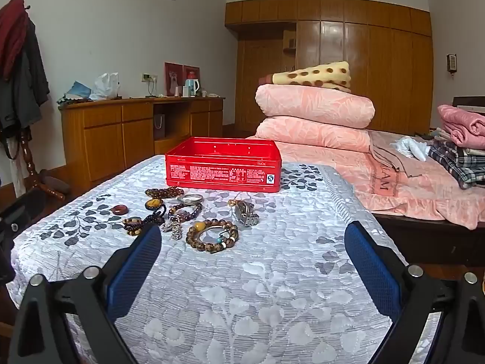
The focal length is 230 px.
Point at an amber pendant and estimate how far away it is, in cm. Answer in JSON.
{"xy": [153, 203], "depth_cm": 36.8}
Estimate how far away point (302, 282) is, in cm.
21.9
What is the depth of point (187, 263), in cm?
24.3
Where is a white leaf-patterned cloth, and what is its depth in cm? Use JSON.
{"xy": [253, 295], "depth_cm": 19.9}
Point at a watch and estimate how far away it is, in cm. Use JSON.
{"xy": [246, 214], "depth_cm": 37.0}
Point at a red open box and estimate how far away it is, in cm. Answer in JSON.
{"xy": [223, 167], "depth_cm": 45.2}
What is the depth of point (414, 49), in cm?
264.1
